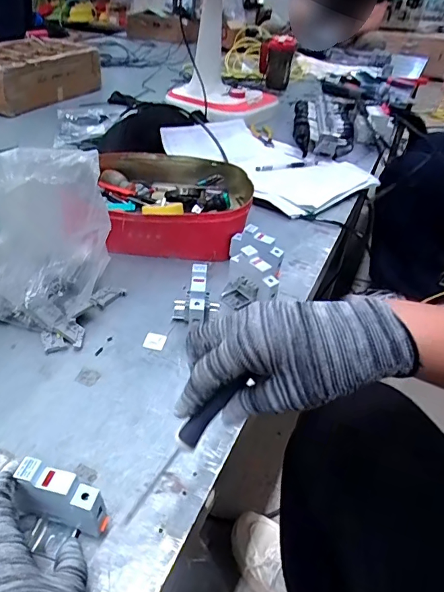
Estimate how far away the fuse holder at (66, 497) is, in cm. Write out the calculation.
Endpoints: (13, 477), (107, 513)
Physical size ≈ 8.0 cm
Apparent size = √((107 - 13)² + (513 - 477)²) = 101 px
Focal length ≈ 440 px
Distance from the camera = focal length × physical size / apparent size = 440 × 8.0 / 101 = 34.9 cm
